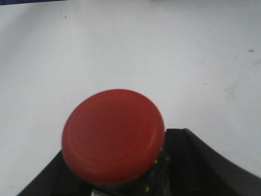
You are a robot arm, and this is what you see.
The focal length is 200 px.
Taking point 26,91 as the reference, point 53,46 is farther away by 5.0 centimetres.
When point 140,177 and point 153,90 are compared by camera distance, the farther is point 153,90.
The camera is separated from the red button @ 113,136 by 7.5 centimetres.
From the viewpoint of this photo, point 109,166 is 6.7 centimetres away.
The straight-line distance between point 109,166 and the red button @ 113,136 is 1.1 centimetres.
The distance from the camera to point 186,167 is 8.4 centimetres.
